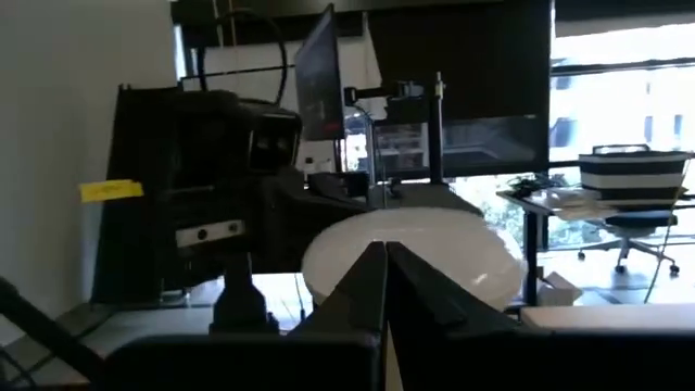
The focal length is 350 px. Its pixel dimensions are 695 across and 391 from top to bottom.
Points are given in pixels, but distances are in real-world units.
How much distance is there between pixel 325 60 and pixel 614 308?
87.0 centimetres

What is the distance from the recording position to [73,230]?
266.7 centimetres

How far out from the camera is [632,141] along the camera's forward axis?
3.007m

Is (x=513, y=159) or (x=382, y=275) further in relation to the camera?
(x=513, y=159)

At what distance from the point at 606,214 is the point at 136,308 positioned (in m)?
3.126

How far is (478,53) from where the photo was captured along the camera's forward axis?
2.993 m

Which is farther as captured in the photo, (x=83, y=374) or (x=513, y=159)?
(x=513, y=159)

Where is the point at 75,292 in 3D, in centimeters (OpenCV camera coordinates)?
(-213.7, 73.8, 266.8)

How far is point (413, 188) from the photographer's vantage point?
1138 mm

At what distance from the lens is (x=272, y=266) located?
210mm

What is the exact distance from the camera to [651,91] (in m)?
2.946

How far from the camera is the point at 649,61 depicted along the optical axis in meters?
2.912

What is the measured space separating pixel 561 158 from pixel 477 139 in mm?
762

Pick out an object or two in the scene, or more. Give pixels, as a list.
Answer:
- globe (434, 255)

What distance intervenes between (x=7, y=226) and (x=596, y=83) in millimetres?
4514

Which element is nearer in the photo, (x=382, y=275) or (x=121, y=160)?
(x=382, y=275)

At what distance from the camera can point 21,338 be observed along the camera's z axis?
2361 millimetres

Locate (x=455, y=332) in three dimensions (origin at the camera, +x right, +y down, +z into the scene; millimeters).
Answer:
(16, 22, 56)
